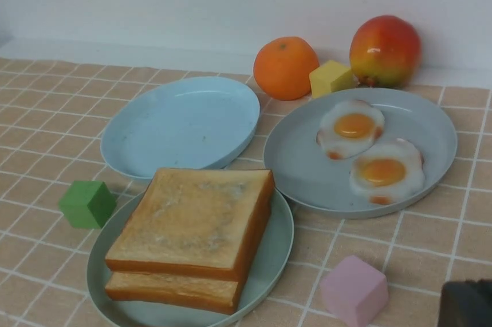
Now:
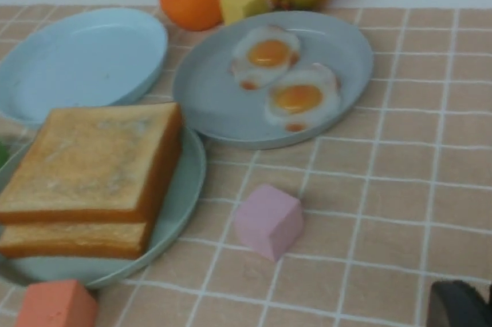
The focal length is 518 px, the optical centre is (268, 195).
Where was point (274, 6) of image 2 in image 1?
[360, 82]
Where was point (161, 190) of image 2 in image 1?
[253, 250]
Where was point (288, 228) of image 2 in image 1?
[373, 299]
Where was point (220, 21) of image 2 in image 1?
[308, 92]
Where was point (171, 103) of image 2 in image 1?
[265, 170]
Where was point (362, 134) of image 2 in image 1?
[446, 212]
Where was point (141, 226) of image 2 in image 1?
[235, 283]
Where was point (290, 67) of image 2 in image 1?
[375, 140]
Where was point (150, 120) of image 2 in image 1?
[246, 186]
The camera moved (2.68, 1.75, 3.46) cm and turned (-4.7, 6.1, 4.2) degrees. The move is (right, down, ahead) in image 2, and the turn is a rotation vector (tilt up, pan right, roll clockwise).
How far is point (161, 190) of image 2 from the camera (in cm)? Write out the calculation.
In image 1: (253, 250)
Lens distortion: small
Corrected for the turn = (253, 250) rotated by (4.7, -6.1, -4.2) degrees = (200, 211)
Parallax in x = 200 - 161 = 39 px
Pixels from centre = 200 - 268 = -68 px
Depth = (focal length * move right - pixels from centre * move ahead) / parallax = (518 * 2.68 - (-68) * 3.46) / 39 = (1388.24 - (-235.28)) / 39 = 1623.52 / 39 = 41.6 cm
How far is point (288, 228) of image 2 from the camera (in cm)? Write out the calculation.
In image 1: (373, 299)
Lens distortion: small
Corrected for the turn = (373, 299) rotated by (4.7, -6.1, -4.2) degrees = (321, 248)
Parallax in x = 321 - 288 = 33 px
Pixels from centre = 321 - 268 = 53 px
Depth = (focal length * move right - pixels from centre * move ahead) / parallax = (518 * 2.68 - 53 * 3.46) / 33 = (1388.24 - 183.38) / 33 = 1204.86 / 33 = 36.5 cm
